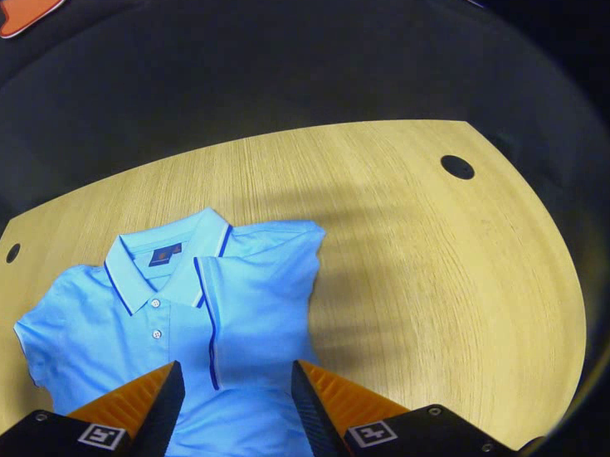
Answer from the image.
which is deeper the surface at (x=412, y=133) or the surface at (x=266, y=184)
the surface at (x=412, y=133)

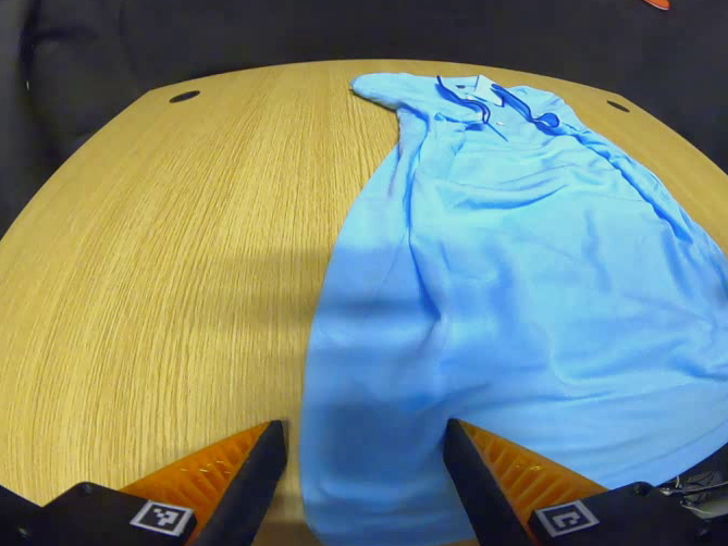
which is deeper the surface at (x=636, y=214) or the surface at (x=437, y=329)
the surface at (x=636, y=214)

